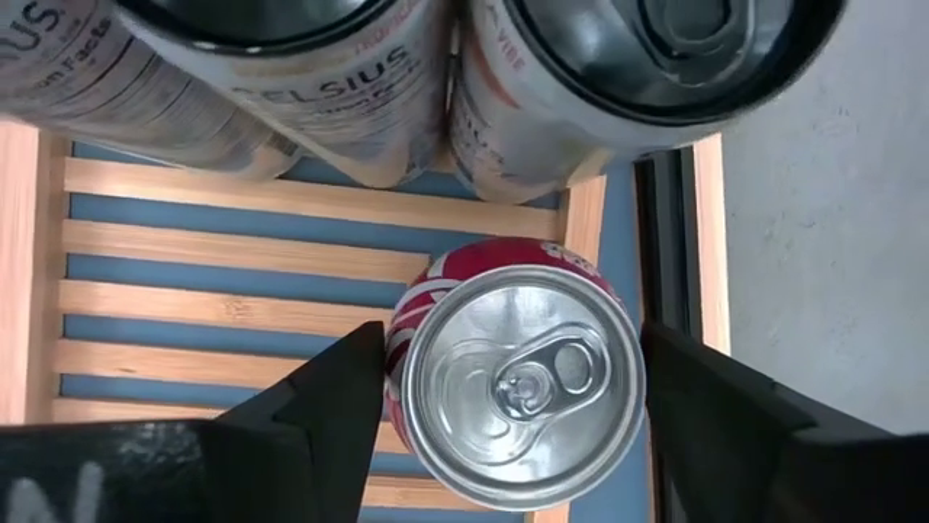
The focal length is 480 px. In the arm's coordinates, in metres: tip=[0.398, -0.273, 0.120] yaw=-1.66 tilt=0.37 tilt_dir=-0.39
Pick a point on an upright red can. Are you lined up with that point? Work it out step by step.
Upright red can: pixel (517, 385)
Going straight down, the gripper lands at: (512, 344)
Error right in the picture ≈ -0.001 m
Error up in the picture ≈ -0.006 m
Picture right, in the arm's axes = (cos(yaw), sin(yaw)) = (cos(-1.66), sin(-1.66)) = (-0.089, -0.996)
Picture up, in the arm's axes = (-sin(yaw), cos(yaw)) = (0.996, -0.089)
Move = error right × picture right + error up × picture up = -0.001 × (-0.089, -0.996) + (-0.006) × (0.996, -0.089) = (-0.006, 0.002) m
Goal = tip + move = (0.398, -0.273) + (-0.006, 0.002) = (0.392, -0.271) m
Distance to move = √((-0.006)² + 0.002²) = 0.006 m
Lined up (within 0.02 m)? 0.006 < 0.02, so yes
